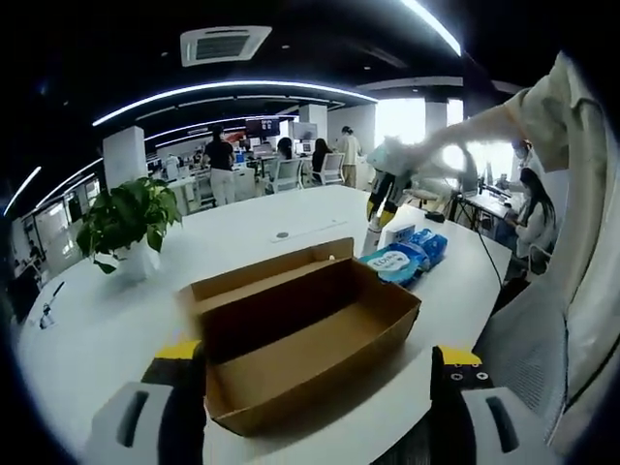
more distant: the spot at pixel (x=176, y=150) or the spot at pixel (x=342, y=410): The spot at pixel (x=176, y=150)
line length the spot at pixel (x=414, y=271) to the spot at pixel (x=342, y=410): 0.3 m
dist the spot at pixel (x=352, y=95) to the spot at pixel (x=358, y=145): 2.0 m
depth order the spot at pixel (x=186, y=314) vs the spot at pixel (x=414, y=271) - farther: The spot at pixel (x=414, y=271)
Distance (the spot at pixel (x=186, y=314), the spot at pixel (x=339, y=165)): 3.2 m
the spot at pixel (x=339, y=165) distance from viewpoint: 3.1 m
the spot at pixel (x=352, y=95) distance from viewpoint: 4.0 m
